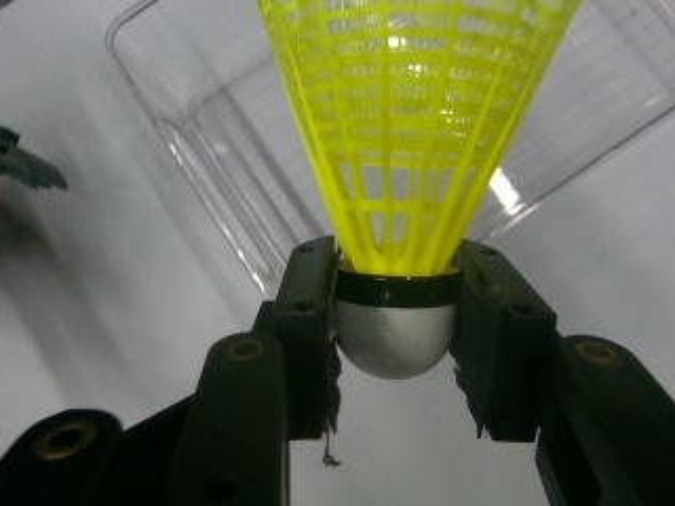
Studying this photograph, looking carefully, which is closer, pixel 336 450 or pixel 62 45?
pixel 336 450

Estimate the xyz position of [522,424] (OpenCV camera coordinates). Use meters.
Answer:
(0.031, 0.029, 0.075)

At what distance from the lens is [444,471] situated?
0.762 feet

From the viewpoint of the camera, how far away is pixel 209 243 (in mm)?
253

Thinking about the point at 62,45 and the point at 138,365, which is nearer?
the point at 138,365

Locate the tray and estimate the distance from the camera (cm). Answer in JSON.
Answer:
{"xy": [218, 190], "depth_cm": 25.5}

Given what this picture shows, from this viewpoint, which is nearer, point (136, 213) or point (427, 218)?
point (427, 218)

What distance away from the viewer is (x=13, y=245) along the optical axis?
0.853 ft

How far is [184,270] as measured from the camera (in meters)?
0.252

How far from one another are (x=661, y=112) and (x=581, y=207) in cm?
6.8

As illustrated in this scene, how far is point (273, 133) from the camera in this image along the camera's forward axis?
25.6 cm

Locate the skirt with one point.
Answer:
[412,117]

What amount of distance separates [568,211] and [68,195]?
10.85 inches

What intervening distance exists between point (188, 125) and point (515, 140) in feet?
0.593

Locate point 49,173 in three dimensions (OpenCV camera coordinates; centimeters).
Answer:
(-9.9, -2.7, 15.9)

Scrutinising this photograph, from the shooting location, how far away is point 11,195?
0.863ft

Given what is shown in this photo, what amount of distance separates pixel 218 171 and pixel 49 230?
3.97 inches

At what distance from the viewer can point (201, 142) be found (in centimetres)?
25.8

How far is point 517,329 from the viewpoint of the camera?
0.072 m
